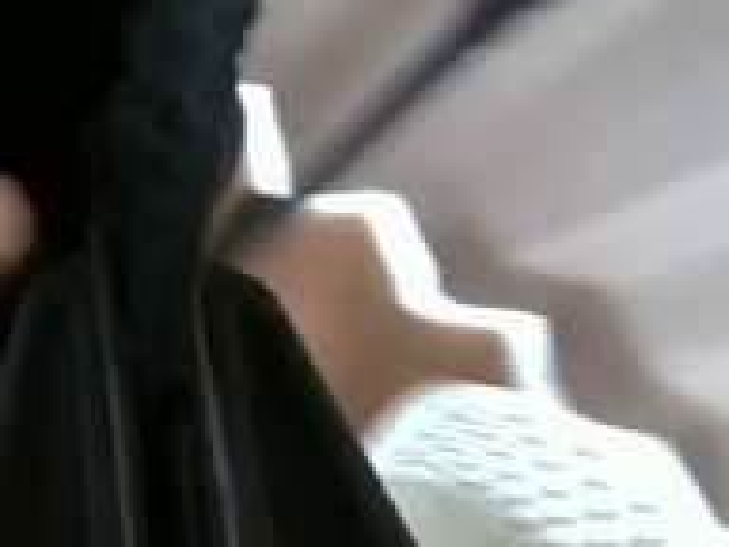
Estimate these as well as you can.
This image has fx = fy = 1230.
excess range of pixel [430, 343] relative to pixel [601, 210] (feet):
1.0
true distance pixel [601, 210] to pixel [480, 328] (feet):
1.1
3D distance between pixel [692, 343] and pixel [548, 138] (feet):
0.8
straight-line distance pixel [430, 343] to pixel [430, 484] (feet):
0.6
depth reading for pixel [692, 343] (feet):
4.0
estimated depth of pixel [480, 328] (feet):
4.8
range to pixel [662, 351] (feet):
4.1
